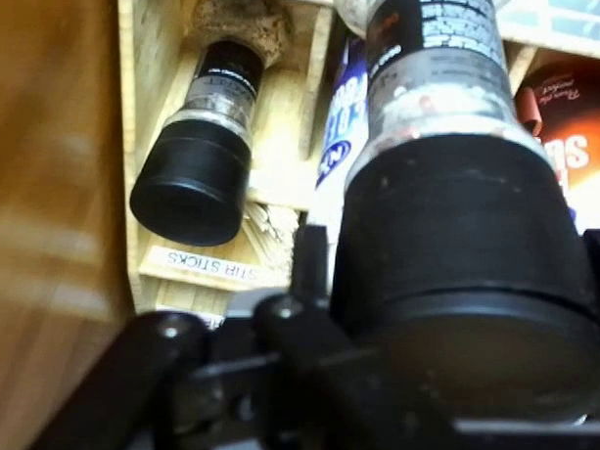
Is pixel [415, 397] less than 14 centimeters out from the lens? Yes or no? yes
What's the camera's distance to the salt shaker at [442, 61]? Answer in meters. Maybe 0.18 meters.
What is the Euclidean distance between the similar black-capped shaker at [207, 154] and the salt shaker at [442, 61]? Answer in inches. Close to 8 inches.
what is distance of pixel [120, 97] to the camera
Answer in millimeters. About 410 millimeters from the camera.
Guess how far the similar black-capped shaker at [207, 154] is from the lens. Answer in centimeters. The similar black-capped shaker at [207, 154] sits about 37 centimeters away.
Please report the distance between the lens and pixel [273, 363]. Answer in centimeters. Maybe 11 centimeters.
